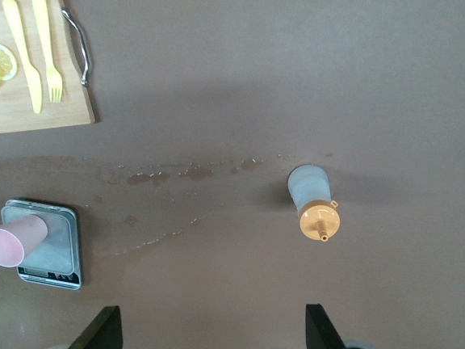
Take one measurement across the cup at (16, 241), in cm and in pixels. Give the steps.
Real size ≈ 6.9 cm
Edges: (8, 222), (23, 258)
Size in pixels = √((23 − 8)² + (258 − 222)²) = 39 px
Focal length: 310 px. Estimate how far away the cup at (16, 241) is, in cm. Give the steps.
Depth = focal length × real size / size in pixels = 310 × 6.9 / 39 = 54.8 cm
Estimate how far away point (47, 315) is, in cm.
77.1
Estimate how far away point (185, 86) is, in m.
0.524
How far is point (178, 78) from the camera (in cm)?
52.0
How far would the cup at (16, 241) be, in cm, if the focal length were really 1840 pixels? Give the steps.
Depth = focal length × real size / size in pixels = 1840 × 6.9 / 39 = 325.5 cm
